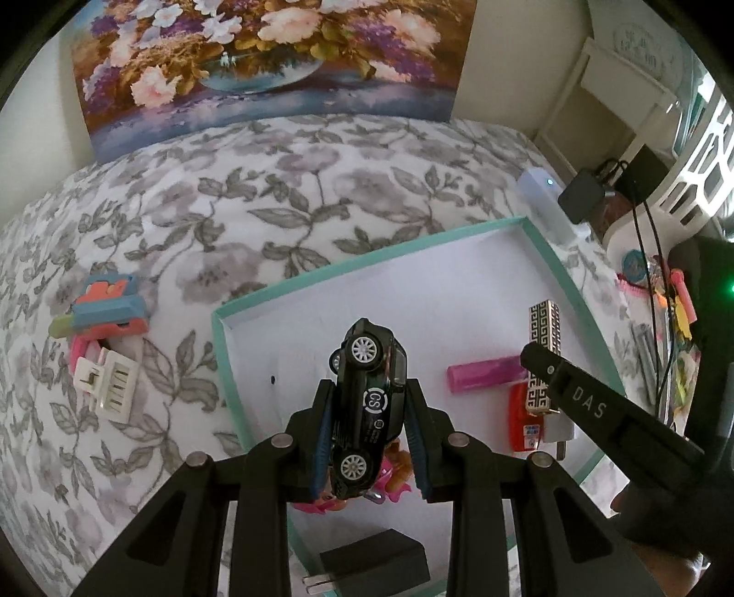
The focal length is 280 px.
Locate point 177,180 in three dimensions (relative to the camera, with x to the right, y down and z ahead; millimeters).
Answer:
(-218, -156, 245)

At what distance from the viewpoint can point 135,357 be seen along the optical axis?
0.169 metres

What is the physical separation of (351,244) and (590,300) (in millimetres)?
276

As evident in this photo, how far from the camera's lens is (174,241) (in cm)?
21.3

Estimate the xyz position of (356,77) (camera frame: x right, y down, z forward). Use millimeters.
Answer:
(-13, -320, 278)

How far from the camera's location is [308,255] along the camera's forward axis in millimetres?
223

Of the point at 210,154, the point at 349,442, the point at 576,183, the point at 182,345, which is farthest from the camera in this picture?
the point at 210,154

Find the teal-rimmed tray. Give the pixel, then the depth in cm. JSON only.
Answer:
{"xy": [569, 285], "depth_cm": 21.8}

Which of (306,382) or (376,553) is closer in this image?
(376,553)

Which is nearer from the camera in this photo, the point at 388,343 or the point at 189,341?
the point at 388,343

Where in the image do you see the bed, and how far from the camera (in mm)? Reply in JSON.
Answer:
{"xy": [230, 221], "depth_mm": 227}

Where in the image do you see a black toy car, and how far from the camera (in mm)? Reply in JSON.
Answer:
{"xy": [367, 404], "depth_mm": 100}

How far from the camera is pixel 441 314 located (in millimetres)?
212

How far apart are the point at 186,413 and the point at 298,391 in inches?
3.43

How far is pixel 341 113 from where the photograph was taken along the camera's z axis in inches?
12.76

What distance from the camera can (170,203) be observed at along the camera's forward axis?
0.230 m

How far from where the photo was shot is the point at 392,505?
0.504 ft

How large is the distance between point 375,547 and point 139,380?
20.4cm

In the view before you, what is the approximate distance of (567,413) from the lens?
0.082 m

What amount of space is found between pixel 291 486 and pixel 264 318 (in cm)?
14.5
